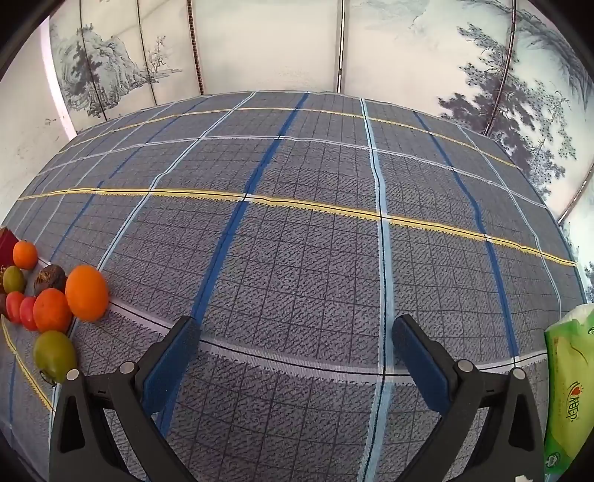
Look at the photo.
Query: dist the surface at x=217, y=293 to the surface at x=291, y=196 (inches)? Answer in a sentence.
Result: The distance of the surface at x=217, y=293 from the surface at x=291, y=196 is about 3.5 inches.
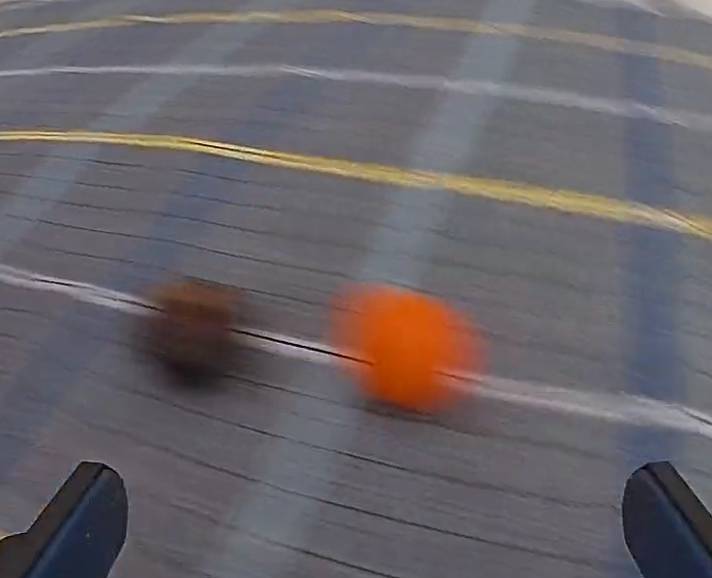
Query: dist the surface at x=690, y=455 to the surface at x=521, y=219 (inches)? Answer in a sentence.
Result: The distance of the surface at x=690, y=455 from the surface at x=521, y=219 is about 4.9 inches.
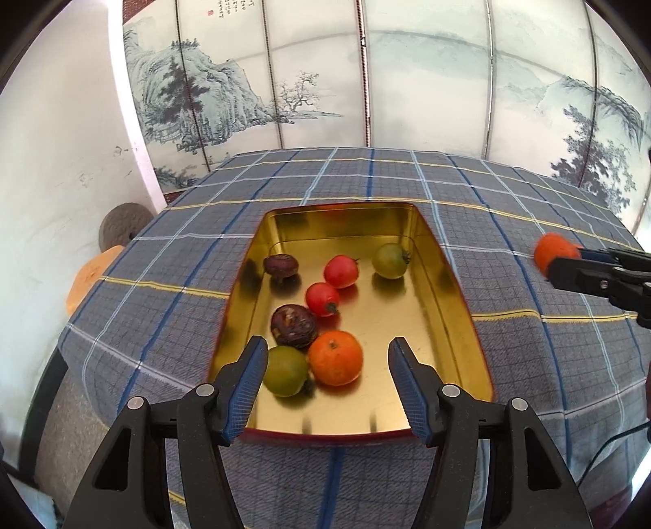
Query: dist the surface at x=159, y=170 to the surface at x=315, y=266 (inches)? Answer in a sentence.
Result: The distance of the surface at x=159, y=170 from the surface at x=315, y=266 is about 66.1 inches.
